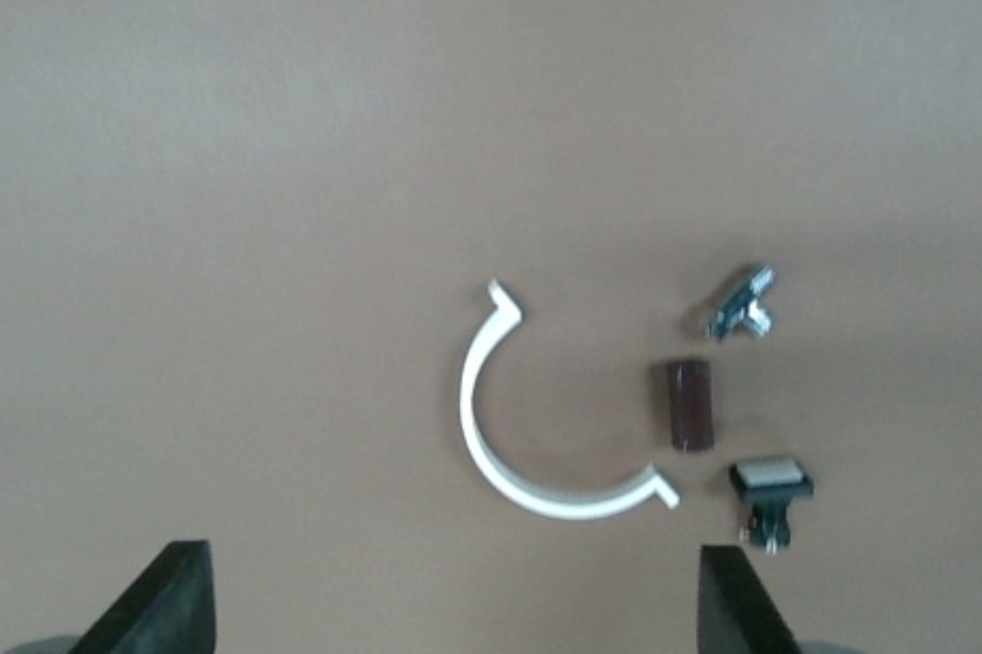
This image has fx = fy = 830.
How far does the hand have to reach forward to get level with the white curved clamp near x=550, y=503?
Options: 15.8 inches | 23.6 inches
15.8 inches

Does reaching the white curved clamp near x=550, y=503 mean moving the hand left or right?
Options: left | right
right

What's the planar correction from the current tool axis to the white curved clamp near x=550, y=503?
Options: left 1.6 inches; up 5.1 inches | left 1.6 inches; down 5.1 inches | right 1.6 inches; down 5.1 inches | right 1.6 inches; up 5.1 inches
right 1.6 inches; down 5.1 inches

